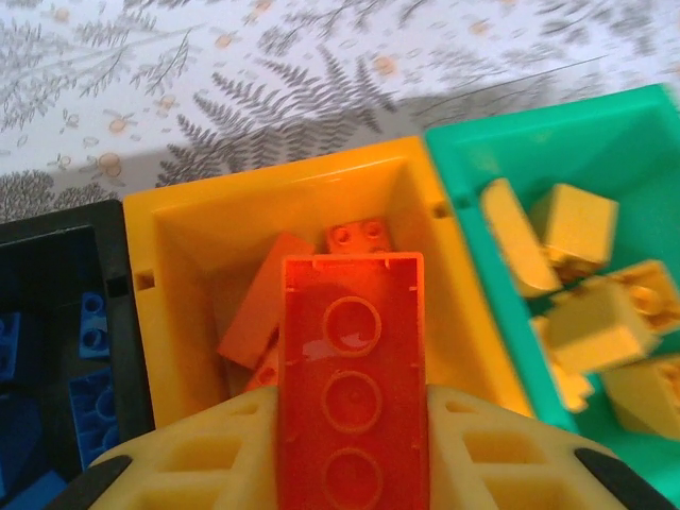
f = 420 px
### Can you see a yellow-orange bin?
Yes.

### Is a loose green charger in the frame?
No.

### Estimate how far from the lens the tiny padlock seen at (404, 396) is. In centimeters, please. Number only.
Not visible.

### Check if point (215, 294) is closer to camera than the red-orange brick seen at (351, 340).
No.

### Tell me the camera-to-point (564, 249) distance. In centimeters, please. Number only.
20.7

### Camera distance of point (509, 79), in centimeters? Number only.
28.1

